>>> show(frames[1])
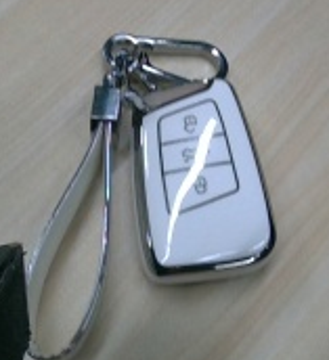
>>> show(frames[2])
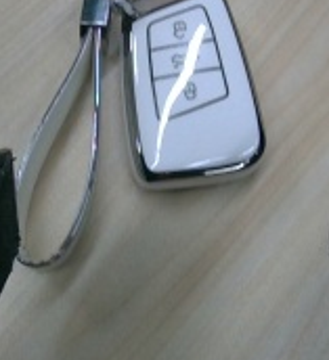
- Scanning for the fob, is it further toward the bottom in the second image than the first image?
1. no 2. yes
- 1
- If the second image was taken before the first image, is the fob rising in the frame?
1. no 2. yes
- 1
